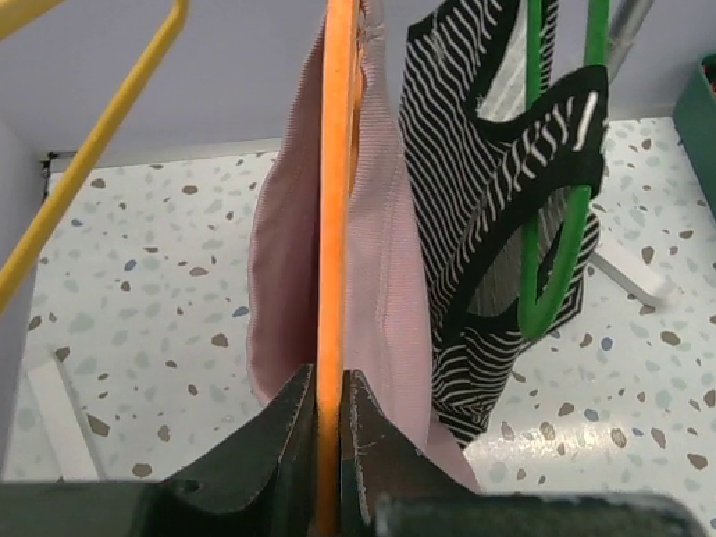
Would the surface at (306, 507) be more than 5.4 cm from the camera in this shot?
Yes.

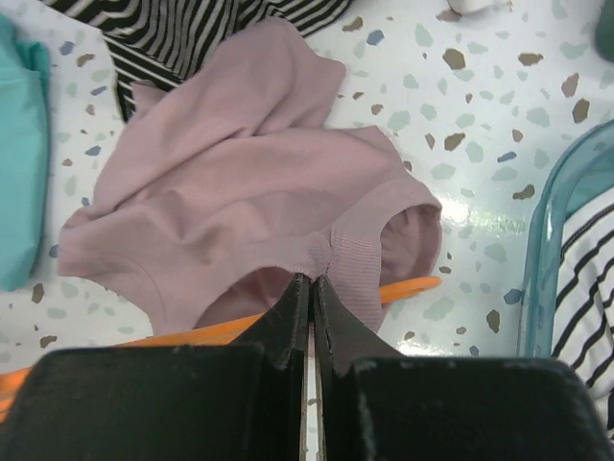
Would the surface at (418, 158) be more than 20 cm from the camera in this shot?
Yes.

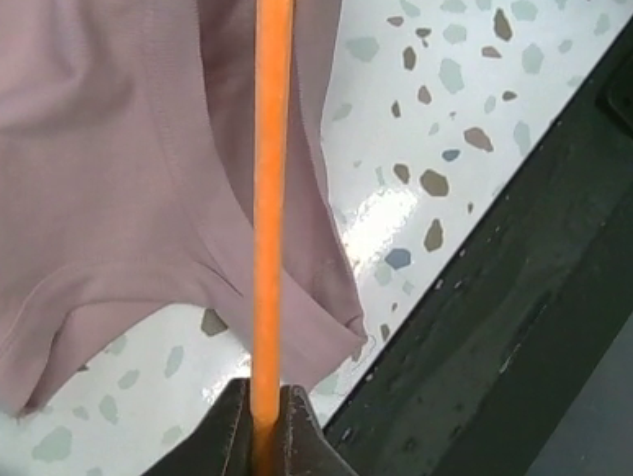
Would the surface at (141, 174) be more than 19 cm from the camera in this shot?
Yes.

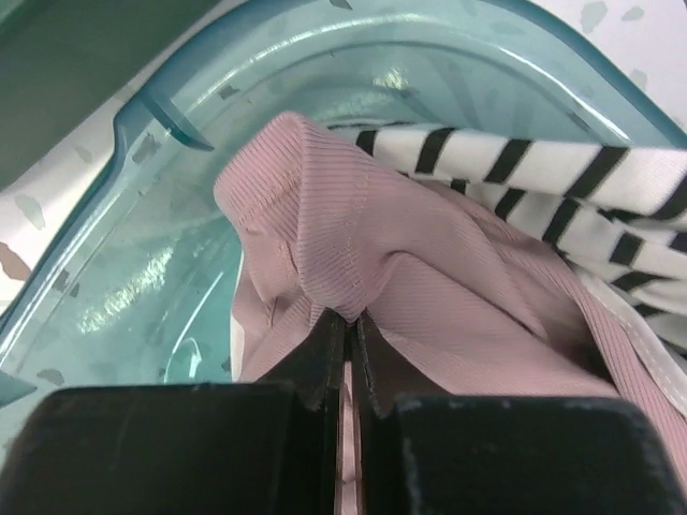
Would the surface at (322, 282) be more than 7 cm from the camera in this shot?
Yes.

